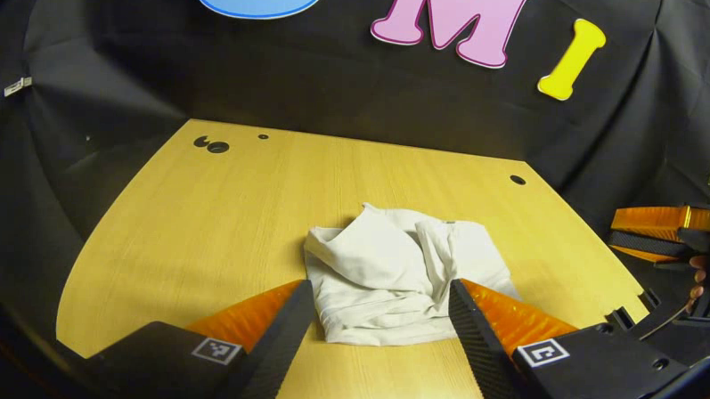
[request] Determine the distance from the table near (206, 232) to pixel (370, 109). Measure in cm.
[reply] Looks like 46.8 cm.
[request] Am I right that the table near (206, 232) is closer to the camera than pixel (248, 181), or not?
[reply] yep
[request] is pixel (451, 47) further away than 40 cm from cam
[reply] yep
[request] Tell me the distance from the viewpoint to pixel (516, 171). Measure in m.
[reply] About 0.822 m from the camera.
